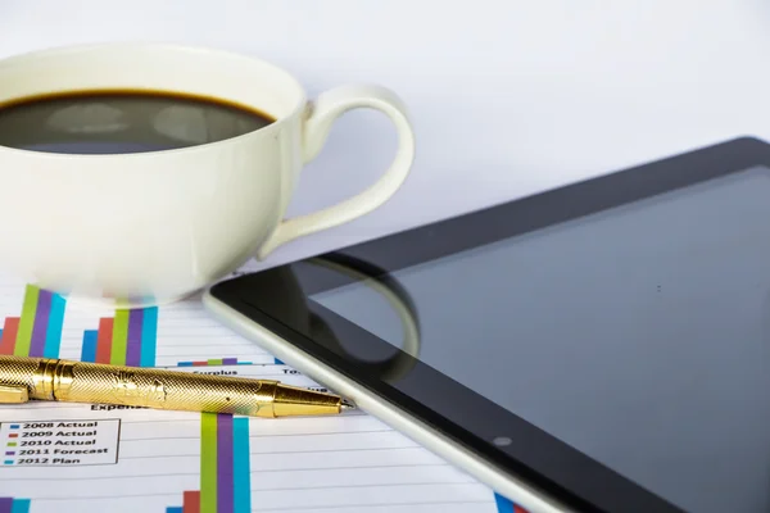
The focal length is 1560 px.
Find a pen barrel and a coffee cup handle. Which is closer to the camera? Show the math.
Pen barrel: at (162, 390), depth: about 36.2 cm
Coffee cup handle: at (317, 141), depth: about 40.3 cm
Comparison: 36.2 < 40.3
Answer: pen barrel
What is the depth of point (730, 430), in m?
0.351
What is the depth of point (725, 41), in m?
0.498
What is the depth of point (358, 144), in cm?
48.3
